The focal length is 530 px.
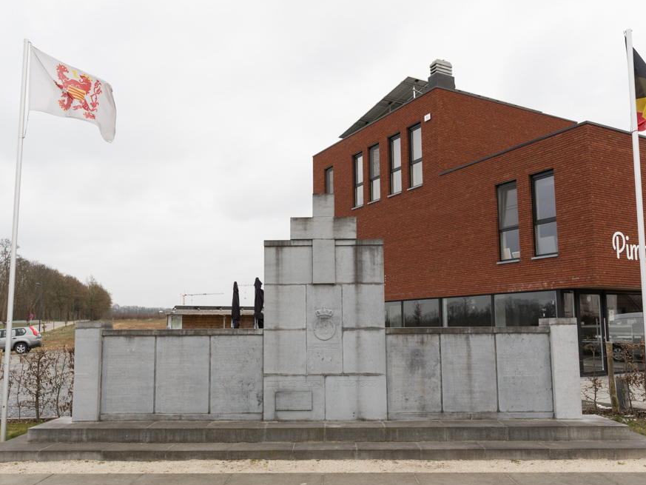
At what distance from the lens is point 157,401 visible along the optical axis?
28.2 feet

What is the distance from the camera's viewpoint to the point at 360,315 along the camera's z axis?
344 inches

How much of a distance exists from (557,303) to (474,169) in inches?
224

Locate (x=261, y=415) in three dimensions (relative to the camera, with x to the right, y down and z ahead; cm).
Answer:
(-100, 281, 860)

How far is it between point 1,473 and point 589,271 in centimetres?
1466

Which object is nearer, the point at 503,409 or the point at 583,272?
the point at 503,409

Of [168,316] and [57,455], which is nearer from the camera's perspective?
[57,455]

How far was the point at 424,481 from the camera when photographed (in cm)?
636

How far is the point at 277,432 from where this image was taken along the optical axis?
7.90 metres

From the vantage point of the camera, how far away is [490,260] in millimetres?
18361

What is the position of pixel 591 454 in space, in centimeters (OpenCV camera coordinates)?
(371, 293, 732)

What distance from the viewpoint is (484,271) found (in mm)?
18563

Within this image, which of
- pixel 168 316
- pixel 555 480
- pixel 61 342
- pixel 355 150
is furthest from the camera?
pixel 61 342

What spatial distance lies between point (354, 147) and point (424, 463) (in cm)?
2058

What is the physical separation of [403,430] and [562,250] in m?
10.5

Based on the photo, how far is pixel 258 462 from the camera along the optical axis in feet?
23.7

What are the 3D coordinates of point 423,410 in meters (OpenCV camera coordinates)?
(1.61, 2.69, 8.49)

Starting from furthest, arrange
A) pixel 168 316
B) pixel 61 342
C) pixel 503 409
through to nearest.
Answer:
pixel 61 342, pixel 168 316, pixel 503 409

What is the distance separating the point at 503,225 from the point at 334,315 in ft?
37.4

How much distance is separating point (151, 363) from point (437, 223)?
1428cm

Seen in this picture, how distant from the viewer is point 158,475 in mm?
6717

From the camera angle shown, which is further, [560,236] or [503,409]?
[560,236]

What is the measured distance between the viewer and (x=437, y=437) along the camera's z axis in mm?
7837
